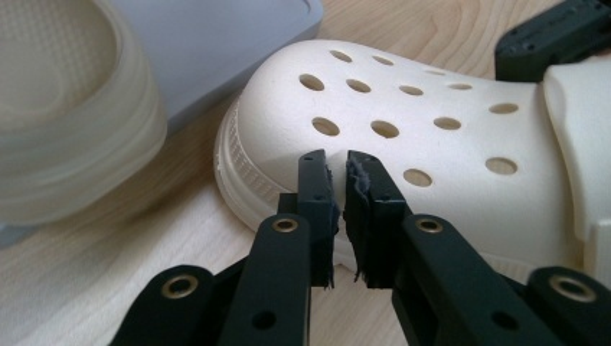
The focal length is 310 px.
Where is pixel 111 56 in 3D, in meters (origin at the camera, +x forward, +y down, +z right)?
(0.109, -0.041, -0.068)

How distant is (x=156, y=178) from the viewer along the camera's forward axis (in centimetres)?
15.2

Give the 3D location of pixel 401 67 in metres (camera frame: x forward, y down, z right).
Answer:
(0.134, -0.046, 0.041)

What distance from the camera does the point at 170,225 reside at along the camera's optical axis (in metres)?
0.144

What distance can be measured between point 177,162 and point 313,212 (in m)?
0.107

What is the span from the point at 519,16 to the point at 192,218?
14.17 inches

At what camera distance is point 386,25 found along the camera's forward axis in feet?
0.823

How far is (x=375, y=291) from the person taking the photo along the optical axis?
0.154m

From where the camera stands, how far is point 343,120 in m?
0.103

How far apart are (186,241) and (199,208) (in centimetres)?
1.7

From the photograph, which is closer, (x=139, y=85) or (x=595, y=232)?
(x=595, y=232)

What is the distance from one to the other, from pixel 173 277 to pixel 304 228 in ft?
0.093

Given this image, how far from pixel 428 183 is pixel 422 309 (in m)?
0.038

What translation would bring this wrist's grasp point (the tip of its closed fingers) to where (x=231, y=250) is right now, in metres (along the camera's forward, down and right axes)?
(0.032, 0.028, -0.044)

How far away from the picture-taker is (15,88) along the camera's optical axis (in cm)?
11.1

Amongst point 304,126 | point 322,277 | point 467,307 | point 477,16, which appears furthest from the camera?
point 477,16

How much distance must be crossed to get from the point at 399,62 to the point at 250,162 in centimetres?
8.2

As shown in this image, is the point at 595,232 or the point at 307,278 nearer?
the point at 307,278

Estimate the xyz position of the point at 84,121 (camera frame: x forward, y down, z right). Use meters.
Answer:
(0.092, -0.015, -0.065)

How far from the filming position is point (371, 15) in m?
0.251

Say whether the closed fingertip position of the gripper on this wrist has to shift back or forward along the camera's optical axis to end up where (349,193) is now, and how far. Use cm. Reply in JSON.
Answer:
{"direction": "back", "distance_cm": 2.3}

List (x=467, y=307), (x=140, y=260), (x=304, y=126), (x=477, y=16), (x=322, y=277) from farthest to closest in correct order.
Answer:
1. (x=477, y=16)
2. (x=140, y=260)
3. (x=304, y=126)
4. (x=322, y=277)
5. (x=467, y=307)

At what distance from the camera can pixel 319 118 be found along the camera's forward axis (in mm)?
103

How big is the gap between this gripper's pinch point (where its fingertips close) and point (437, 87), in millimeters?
57

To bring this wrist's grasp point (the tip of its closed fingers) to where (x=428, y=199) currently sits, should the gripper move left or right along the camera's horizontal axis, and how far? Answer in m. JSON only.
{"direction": "right", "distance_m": 0.027}

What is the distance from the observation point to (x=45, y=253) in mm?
127

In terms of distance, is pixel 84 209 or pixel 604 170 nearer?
pixel 604 170
